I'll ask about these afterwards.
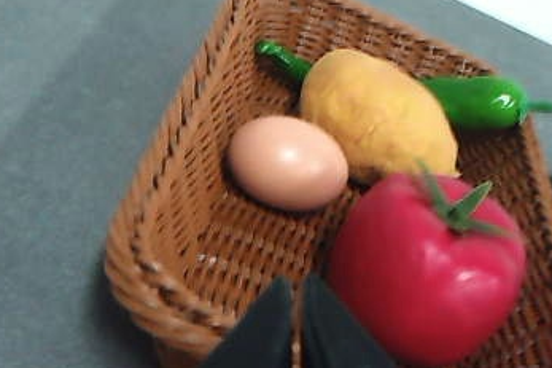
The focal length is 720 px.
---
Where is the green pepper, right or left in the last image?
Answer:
Right.
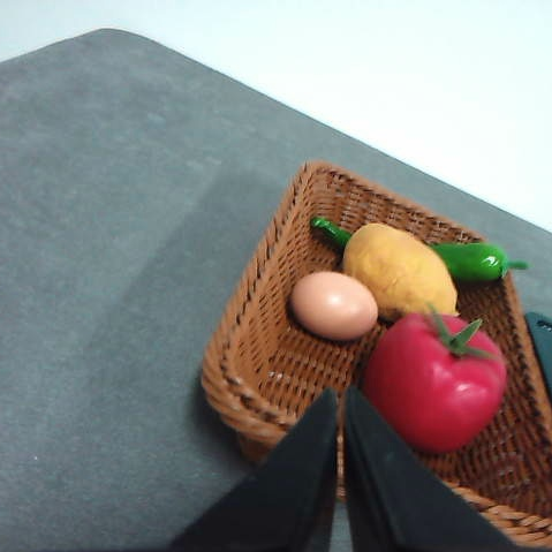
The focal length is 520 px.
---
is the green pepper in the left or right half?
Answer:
Right.
